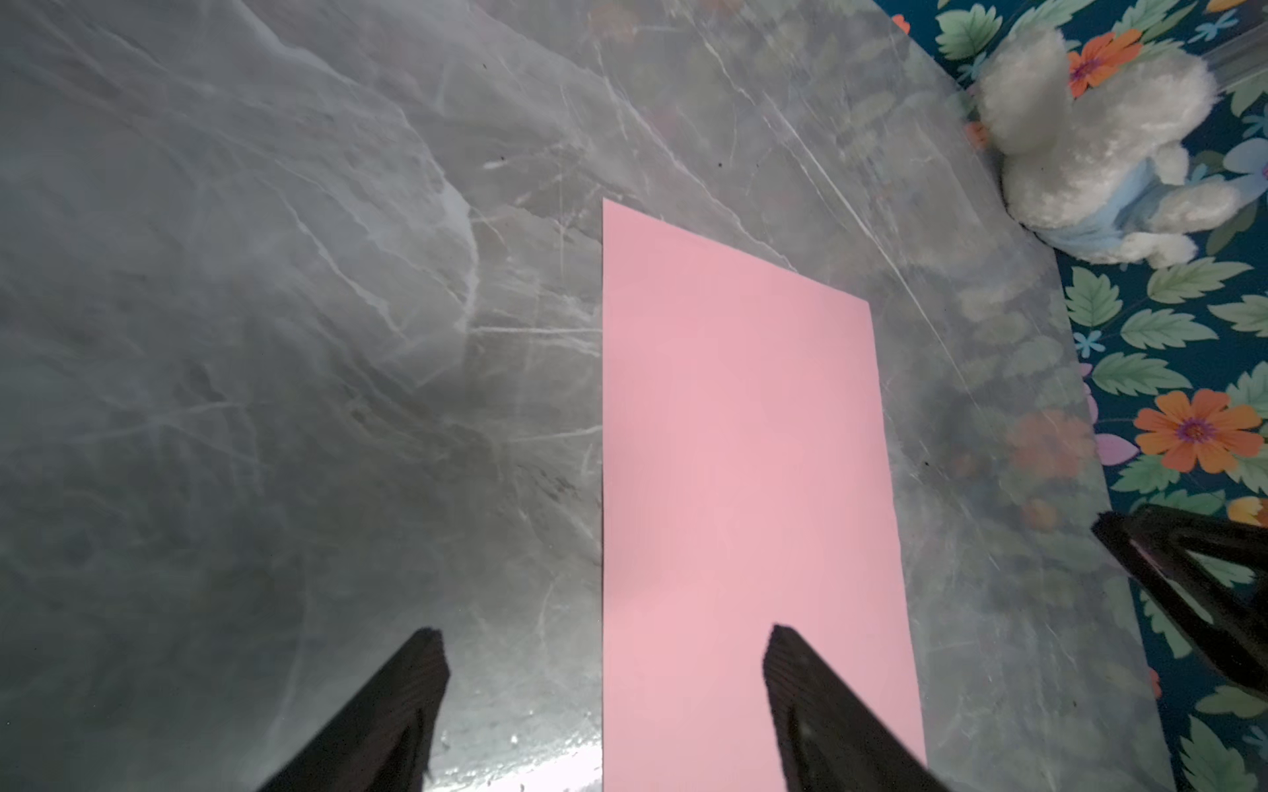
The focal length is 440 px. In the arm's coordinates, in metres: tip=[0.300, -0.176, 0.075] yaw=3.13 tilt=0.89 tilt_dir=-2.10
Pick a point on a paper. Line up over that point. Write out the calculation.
Paper: at (750, 529)
Where the gripper would land: (512, 606)
Gap right in the picture ≈ 0.115 m
Gap up in the picture ≈ 0.023 m
Picture right, in the arm's axes = (cos(yaw), sin(yaw)) = (cos(3.13), sin(3.13)) = (-1.000, 0.012)
Picture up, in the arm's axes = (-sin(yaw), cos(yaw)) = (-0.012, -1.000)
Move = gap right × picture right + gap up × picture up = 0.115 × (-1.000, 0.012) + 0.023 × (-0.012, -1.000) = (-0.115, -0.022) m
Target = tip + move = (0.300, -0.176) + (-0.115, -0.022) = (0.185, -0.198) m
Distance to move = √((-0.115)² + (-0.022)²) = 0.117 m
Lined up already (within 0.02 m)? 0.117 ≥ 0.02, so no
